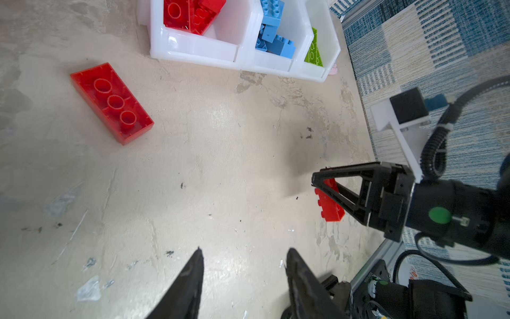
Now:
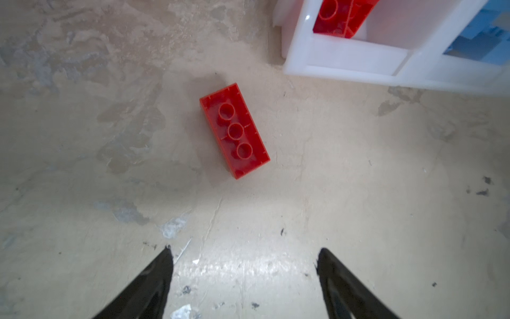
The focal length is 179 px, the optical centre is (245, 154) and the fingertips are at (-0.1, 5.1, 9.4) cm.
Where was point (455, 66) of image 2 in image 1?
[266, 57]
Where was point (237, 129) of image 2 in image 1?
[117, 101]
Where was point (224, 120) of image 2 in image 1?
[102, 93]
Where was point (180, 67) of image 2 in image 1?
[42, 51]
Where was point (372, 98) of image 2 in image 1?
[231, 81]
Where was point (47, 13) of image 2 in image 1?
out of view
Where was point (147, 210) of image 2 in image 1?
[22, 194]
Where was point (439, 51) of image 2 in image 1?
[252, 46]
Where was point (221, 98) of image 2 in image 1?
[94, 75]
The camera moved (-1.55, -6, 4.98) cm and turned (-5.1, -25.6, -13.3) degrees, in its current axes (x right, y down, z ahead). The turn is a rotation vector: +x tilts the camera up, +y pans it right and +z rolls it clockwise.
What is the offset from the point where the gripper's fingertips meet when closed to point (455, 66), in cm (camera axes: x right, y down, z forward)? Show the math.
Same point in image 1: (266, 57)
Lens distortion: small
With the camera's turn undone = (266, 57) rotated by (5.1, 25.6, 13.3) degrees = (395, 31)
Shift in x = 395 - 455 = -60 px
Pixels from centre = 395 - 245 = 150 px
Depth = (focal length · move right - pixels from centre · move ahead) / shift = (179 · (-1.55) - 150 · 4.98) / (-60) = (-277.45 - 747) / (-60) = -1024.45 / (-60) = 17.1 cm
Right of the camera ≈ 20.2 cm
Down from the camera ≈ -7.8 cm
Offset = (right, down, depth) - fingertips = (20.2, -7.8, 17.1) - (-0.1, 5.1, 9.4) = (20.3, -12.9, 7.7) cm
Between the fingers? no
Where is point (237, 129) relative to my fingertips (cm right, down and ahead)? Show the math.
Same point in image 1: (117, 101)
Lens distortion: small
With the camera's turn undone = (117, 101) rotated by (5.1, 25.6, 13.3) degrees = (225, 78)
Shift in y = 78 - 129 = -51 px
Pixels from centre = 78 - 154 = -76 px
Depth = (focal length · move down - pixels from centre · move ahead) / shift = (179 · (-6) - (-76) · 4.98) / (-51) = (-1074 - (-378.48)) / (-51) = -695.52 / (-51) = 13.6 cm
Right of the camera = (x - centre x) · depth / focal length = (237 - 245) · 13.6 / 179 = -0.6 cm
Down from the camera = (y - centre y) · depth / focal length = (129 - 154) · 13.6 / 179 = -1.9 cm
Offset = (right, down, depth) - fingertips = (-0.6, -1.9, 13.6) - (-0.1, 5.1, 9.4) = (-0.5, -7.0, 4.2) cm
Between the fingers? no
